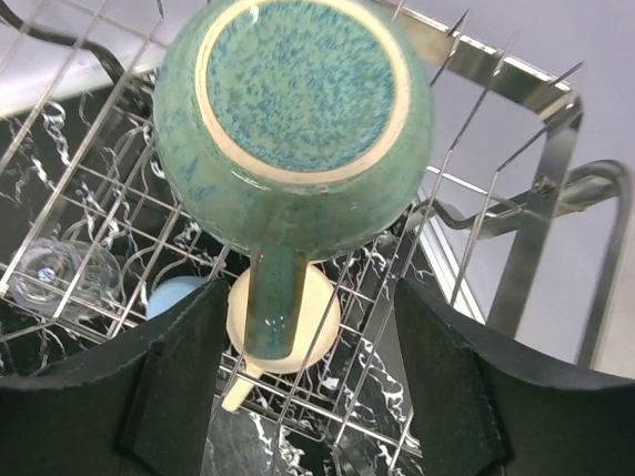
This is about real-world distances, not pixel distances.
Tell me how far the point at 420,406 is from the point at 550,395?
0.068m

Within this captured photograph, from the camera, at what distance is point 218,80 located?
0.133m

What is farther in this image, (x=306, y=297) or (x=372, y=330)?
(x=372, y=330)

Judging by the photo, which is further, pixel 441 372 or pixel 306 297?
pixel 306 297

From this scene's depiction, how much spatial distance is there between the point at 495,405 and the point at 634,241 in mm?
125

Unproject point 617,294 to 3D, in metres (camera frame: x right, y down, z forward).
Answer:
(0.105, 0.020, 0.151)

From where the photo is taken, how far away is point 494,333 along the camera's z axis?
0.095m

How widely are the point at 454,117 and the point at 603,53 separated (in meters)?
0.205

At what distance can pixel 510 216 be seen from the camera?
24.8 centimetres

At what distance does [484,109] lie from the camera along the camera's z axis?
44.3cm

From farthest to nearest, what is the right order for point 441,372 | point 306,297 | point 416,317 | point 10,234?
point 10,234
point 306,297
point 416,317
point 441,372

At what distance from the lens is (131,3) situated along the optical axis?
1.669 ft

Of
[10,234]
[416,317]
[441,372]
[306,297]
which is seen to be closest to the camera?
[441,372]

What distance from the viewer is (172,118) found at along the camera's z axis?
138 millimetres

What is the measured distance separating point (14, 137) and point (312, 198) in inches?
22.41

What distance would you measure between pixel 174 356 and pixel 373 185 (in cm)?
7.8

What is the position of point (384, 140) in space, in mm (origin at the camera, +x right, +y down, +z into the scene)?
(21, -31, 137)

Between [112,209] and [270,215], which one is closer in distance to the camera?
[270,215]

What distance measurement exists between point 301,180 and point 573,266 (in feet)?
1.196

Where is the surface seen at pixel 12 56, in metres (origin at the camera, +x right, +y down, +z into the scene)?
(-0.362, -0.216, 0.505)

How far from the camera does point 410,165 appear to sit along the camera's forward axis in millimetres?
146

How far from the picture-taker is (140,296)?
524mm

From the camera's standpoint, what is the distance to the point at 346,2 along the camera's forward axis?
14.4 cm
